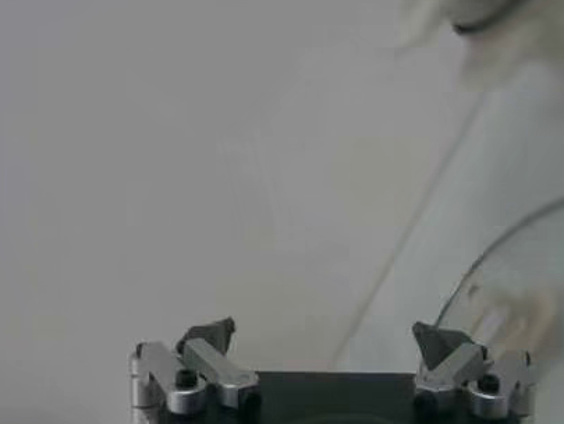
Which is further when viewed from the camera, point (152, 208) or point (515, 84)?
point (152, 208)

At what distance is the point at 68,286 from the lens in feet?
2.073

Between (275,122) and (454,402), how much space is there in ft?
1.608

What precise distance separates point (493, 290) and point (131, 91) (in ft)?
1.593

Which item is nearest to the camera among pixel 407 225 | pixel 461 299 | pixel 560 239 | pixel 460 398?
pixel 460 398

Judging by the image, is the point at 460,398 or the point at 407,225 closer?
the point at 460,398

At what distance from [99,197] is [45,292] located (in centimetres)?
15.3

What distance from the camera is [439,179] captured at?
60.8cm

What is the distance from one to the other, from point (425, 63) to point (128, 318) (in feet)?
1.729

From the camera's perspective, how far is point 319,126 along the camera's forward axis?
0.600 metres

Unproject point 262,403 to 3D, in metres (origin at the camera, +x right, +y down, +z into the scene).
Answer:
(-0.006, 0.063, 0.151)

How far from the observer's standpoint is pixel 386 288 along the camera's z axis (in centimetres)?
60.4

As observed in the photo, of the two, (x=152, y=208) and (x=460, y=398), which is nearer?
(x=460, y=398)

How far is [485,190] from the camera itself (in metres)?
0.486

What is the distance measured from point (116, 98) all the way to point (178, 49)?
100mm

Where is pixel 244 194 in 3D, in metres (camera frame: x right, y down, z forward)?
(-0.049, -0.023, 0.615)

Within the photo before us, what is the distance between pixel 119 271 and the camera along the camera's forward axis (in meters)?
0.629

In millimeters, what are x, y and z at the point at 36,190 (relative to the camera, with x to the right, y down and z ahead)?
(-316, -28, 608)

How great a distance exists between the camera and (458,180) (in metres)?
0.554

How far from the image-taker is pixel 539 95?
46.9 centimetres

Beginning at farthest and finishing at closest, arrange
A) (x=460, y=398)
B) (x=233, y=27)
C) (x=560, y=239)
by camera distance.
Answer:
(x=233, y=27)
(x=560, y=239)
(x=460, y=398)

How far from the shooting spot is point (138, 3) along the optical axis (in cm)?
57.2

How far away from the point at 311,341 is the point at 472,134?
358mm
